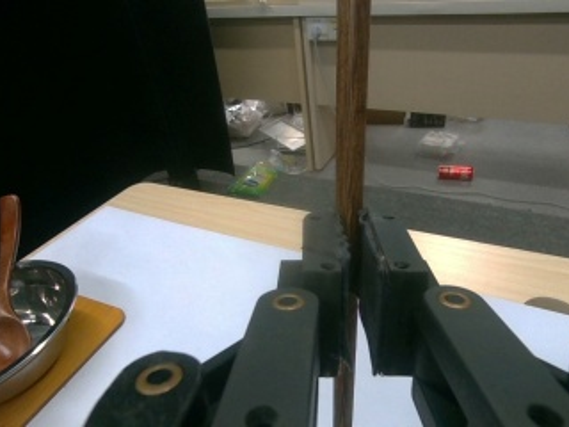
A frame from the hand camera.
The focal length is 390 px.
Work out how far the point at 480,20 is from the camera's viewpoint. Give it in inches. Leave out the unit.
47.2
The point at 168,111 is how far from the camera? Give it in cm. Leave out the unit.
146.1
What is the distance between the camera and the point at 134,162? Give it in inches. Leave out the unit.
56.3
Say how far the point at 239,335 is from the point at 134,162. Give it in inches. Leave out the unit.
49.5
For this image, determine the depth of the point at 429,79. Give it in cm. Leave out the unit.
139.0
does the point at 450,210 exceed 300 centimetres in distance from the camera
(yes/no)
no
